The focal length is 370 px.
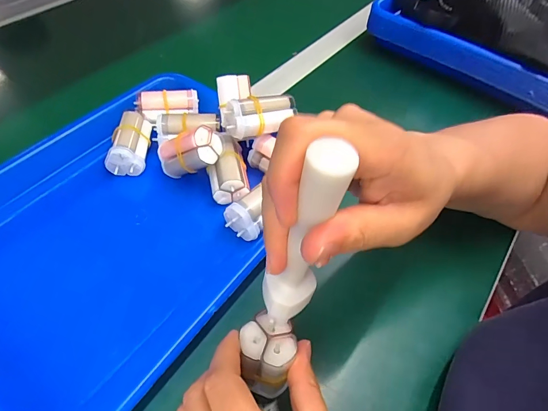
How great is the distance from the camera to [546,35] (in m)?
0.451

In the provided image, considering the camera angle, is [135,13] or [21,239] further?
[135,13]

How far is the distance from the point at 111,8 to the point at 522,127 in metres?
1.232

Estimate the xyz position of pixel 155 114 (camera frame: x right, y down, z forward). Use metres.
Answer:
(-0.127, -0.097, 0.386)

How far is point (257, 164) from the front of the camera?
37.5 cm

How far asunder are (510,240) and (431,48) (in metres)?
0.273

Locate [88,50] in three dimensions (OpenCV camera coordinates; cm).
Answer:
(-69.3, -57.7, 134.0)

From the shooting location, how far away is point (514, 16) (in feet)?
1.474

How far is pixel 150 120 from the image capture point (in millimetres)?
386

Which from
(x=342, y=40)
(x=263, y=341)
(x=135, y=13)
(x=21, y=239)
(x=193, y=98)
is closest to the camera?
(x=263, y=341)

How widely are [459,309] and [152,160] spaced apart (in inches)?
12.35

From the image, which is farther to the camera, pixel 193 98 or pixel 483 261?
pixel 193 98

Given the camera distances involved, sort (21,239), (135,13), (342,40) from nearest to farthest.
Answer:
(21,239)
(342,40)
(135,13)

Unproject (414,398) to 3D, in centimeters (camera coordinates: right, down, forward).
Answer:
(9.7, 13.4, 26.2)

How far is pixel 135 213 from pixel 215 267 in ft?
0.307

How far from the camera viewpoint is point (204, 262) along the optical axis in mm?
316

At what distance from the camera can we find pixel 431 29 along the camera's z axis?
0.479 meters

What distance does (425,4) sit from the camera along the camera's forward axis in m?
0.562

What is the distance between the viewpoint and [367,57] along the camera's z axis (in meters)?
0.544

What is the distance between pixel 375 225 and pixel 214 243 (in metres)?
0.188

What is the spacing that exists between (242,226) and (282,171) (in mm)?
173

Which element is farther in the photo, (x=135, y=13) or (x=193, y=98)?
(x=135, y=13)

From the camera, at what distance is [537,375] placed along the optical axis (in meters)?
0.209
